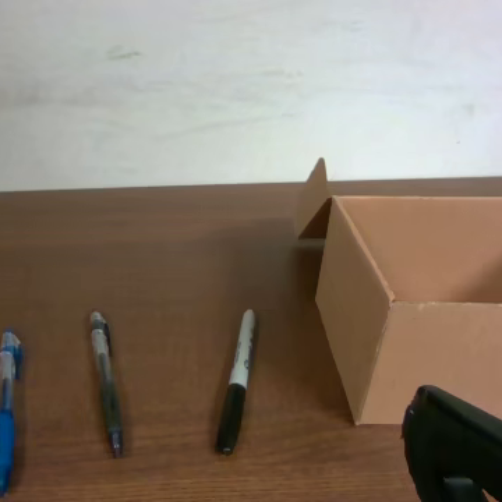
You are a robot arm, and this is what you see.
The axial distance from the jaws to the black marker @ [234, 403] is 0.154 m.
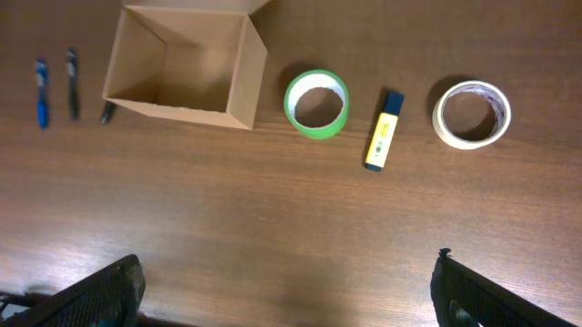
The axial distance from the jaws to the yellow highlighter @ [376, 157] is 0.314 m.
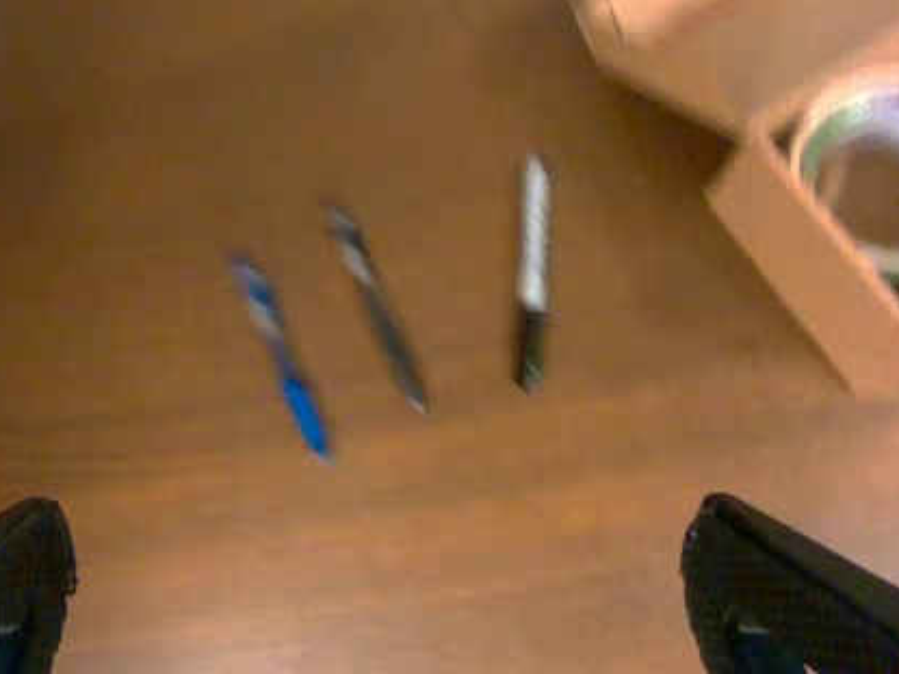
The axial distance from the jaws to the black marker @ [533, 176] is 0.348 m.
